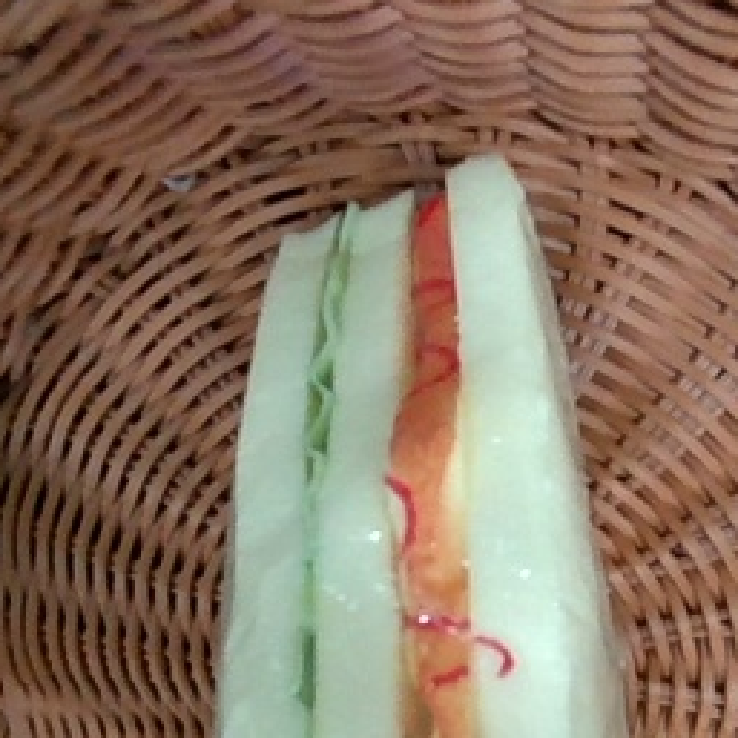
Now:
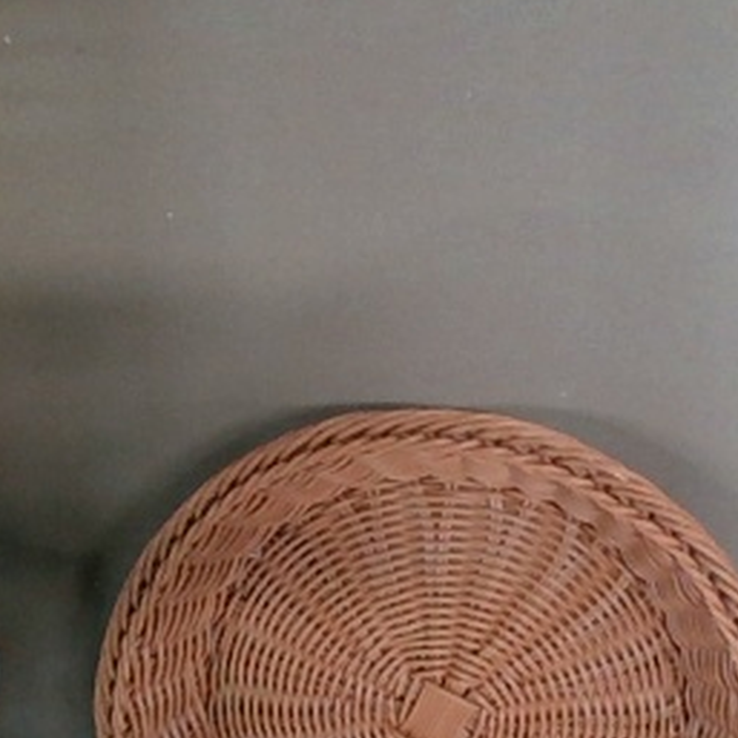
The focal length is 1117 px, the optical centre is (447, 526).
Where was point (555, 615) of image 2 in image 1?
out of view
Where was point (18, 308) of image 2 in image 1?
out of view
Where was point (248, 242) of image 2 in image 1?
out of view
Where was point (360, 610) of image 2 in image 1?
hidden
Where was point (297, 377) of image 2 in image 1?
out of view
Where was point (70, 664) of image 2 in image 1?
out of view
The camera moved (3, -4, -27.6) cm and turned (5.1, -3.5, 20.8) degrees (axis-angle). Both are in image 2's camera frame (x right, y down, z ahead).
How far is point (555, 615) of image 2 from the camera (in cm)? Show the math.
Same point in image 1: out of view, so can't triangulate
Depth ≈ 48.8 cm
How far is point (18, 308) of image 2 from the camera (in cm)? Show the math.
Same point in image 1: out of view, so can't triangulate
Depth ≈ 48.9 cm
